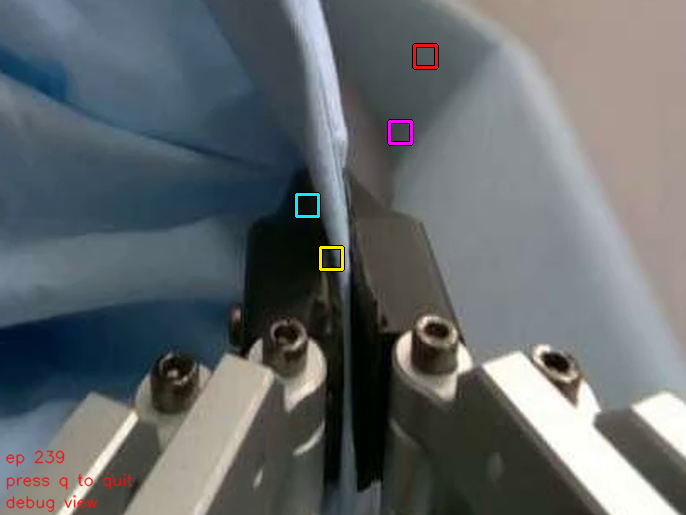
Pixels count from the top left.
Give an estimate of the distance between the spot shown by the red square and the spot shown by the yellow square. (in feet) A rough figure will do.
From the spot shown by the red square to the spot shown by the yellow square it is 4 feet.
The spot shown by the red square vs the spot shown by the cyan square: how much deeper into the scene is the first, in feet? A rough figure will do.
With the spot shown by the cyan square set to zero depth, the spot shown by the red square sits at 4 feet.
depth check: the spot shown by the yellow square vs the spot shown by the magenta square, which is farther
Comparing the spot shown by the yellow square with the spot shown by the magenta square, the object at greater depth is the spot shown by the magenta square.
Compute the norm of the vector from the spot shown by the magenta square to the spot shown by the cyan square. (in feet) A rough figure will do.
distance from the spot shown by the magenta square to the spot shown by the cyan square is roughly 4 feet
